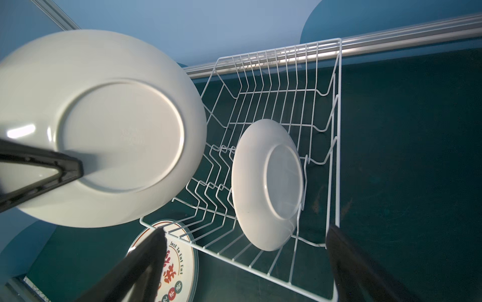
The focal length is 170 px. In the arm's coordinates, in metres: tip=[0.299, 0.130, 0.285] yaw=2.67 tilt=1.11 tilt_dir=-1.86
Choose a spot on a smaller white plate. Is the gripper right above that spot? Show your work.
Smaller white plate: pixel (178, 283)
Spot straight below the gripper: (292, 255)
Error right in the picture ≈ -0.237 m
Error up in the picture ≈ -0.042 m
Picture right, in the arm's axes = (cos(yaw), sin(yaw)) = (cos(2.67), sin(2.67)) = (-0.891, 0.454)
Picture up, in the arm's axes = (-sin(yaw), cos(yaw)) = (-0.454, -0.891)
Move = error right · picture right + error up · picture up = -0.237 · (-0.891, 0.454) + (-0.042) · (-0.454, -0.891) = (0.230, -0.070) m
Target = tip + move = (0.299, 0.130) + (0.230, -0.070) = (0.529, 0.060) m
Length of the move = √(0.230² + (-0.070)²) = 0.240 m
Lined up (within 0.02 m)? 0.240 ≥ 0.02, so no
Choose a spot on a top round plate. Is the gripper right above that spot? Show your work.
Top round plate: pixel (266, 176)
Spot straight below the gripper: (292, 255)
Error right in the picture ≈ -0.006 m
Error up in the picture ≈ 0.084 m
Picture right, in the arm's axes = (cos(yaw), sin(yaw)) = (cos(2.67), sin(2.67)) = (-0.891, 0.454)
Picture up, in the arm's axes = (-sin(yaw), cos(yaw)) = (-0.454, -0.891)
Move = error right · picture right + error up · picture up = -0.006 · (-0.891, 0.454) + 0.084 · (-0.454, -0.891) = (-0.033, -0.078) m
Target = tip + move = (0.299, 0.130) + (-0.033, -0.078) = (0.266, 0.052) m
Length of the move = √((-0.033)² + (-0.078)²) = 0.085 m
Lined up (within 0.02 m)? 0.085 ≥ 0.02, so no
